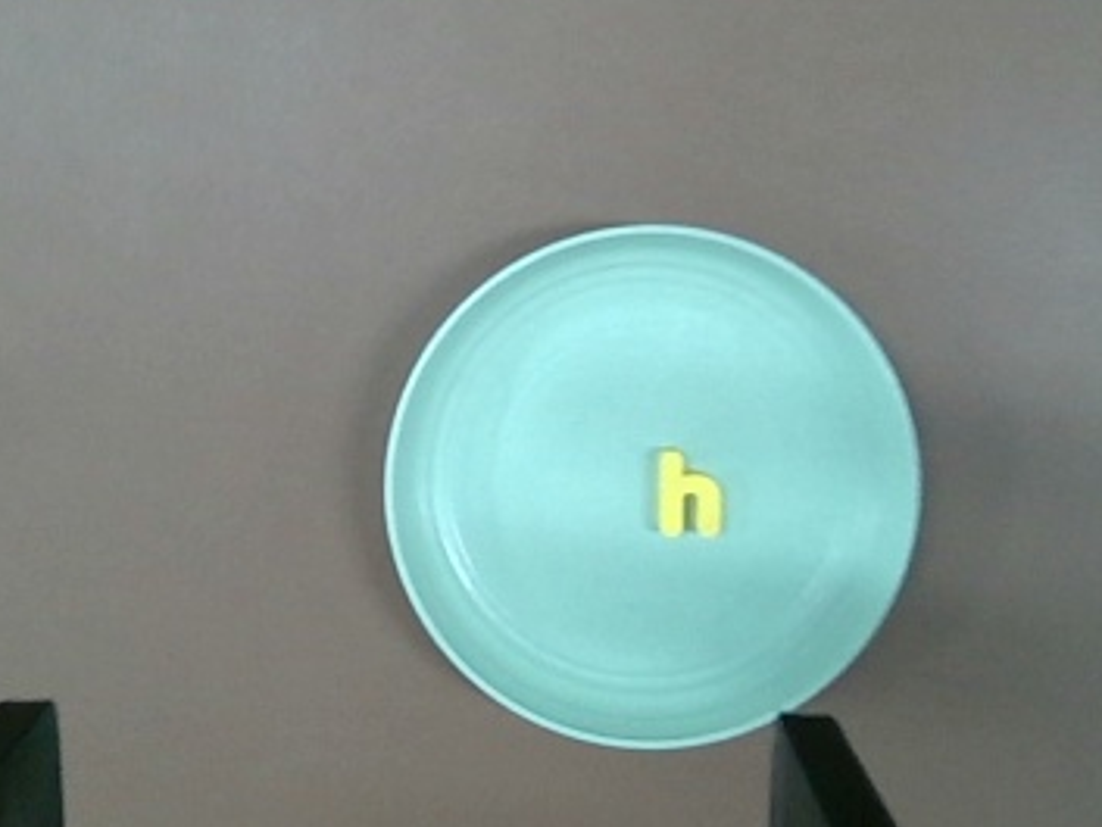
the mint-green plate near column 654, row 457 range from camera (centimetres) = 47.4
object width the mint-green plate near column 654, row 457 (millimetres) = 199
